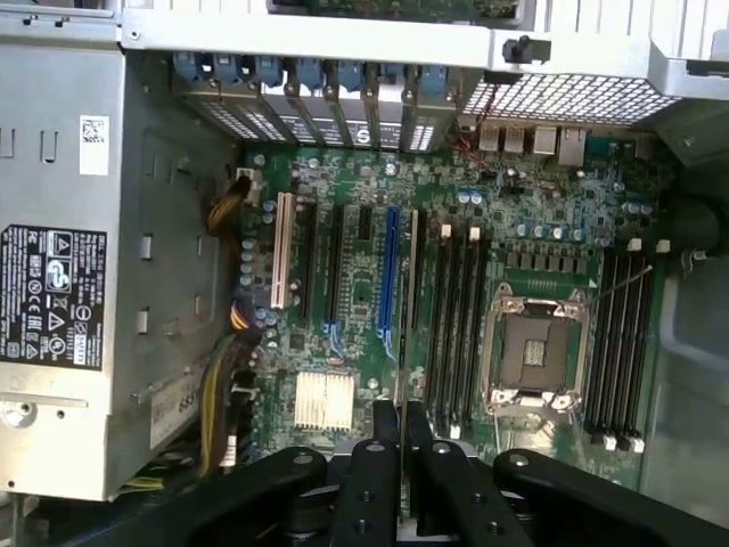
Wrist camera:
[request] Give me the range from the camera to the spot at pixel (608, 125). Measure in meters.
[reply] The camera is 0.291 m from the spot at pixel (608, 125).
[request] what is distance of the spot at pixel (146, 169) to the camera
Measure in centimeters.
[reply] Maybe 21.9 cm.
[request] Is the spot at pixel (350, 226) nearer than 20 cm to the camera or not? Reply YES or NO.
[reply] NO
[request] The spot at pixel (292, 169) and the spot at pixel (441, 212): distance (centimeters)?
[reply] It's about 11.8 cm.
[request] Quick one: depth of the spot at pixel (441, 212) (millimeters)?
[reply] Roughly 337 mm.
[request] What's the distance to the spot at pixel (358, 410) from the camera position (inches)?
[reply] Looks like 13.7 in.
